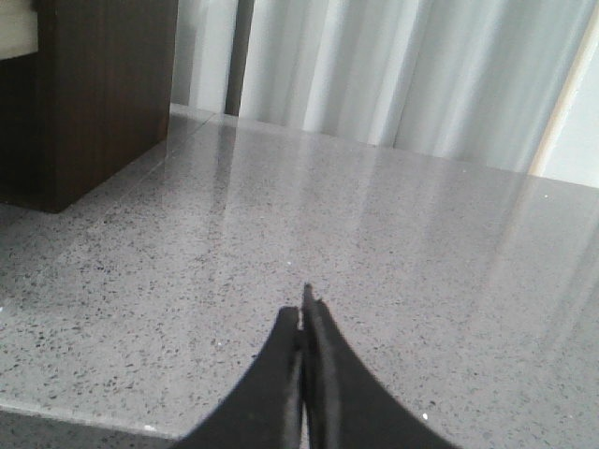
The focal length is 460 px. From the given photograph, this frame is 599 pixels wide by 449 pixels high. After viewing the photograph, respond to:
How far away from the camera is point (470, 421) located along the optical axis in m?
0.236

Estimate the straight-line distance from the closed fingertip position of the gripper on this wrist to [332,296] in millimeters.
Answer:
202

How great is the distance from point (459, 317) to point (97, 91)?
0.322m

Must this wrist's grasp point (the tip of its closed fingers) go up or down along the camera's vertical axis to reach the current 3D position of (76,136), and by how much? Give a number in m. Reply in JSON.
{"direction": "up", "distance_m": 0.090}

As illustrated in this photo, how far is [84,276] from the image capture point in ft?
0.932

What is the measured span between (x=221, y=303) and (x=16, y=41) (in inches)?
7.81

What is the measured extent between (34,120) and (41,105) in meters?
0.013

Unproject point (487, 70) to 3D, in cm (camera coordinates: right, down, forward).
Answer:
(29.7, -22.3, 72.4)

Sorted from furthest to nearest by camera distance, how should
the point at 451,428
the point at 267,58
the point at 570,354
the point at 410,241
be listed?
the point at 267,58 → the point at 410,241 → the point at 570,354 → the point at 451,428

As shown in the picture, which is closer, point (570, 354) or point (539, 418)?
point (539, 418)

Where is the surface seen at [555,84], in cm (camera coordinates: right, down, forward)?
(40.3, -20.1, 72.3)

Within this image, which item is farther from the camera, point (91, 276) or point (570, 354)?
point (570, 354)

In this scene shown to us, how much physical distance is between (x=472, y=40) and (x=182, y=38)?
1.462 feet

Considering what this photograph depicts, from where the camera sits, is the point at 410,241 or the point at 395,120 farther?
the point at 395,120

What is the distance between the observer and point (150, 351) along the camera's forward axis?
23.8 centimetres

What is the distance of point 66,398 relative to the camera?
7.97 inches

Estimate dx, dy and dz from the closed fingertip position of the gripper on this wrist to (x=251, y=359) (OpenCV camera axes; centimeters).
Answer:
(-2.7, 4.6, 12.9)

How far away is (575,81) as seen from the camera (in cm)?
71.8

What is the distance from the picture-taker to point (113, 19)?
1.204 ft

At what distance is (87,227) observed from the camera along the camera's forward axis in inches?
13.27

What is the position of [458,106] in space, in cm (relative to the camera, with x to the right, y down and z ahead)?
(26.2, -17.4, 75.1)

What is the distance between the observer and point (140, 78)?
449 mm

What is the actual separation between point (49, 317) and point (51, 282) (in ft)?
0.112

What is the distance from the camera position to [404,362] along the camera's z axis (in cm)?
26.8

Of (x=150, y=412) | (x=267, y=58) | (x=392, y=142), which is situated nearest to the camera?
(x=150, y=412)

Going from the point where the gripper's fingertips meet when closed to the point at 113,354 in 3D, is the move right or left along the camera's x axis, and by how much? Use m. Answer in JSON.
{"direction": "left", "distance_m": 0.094}

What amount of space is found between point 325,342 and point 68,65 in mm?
304
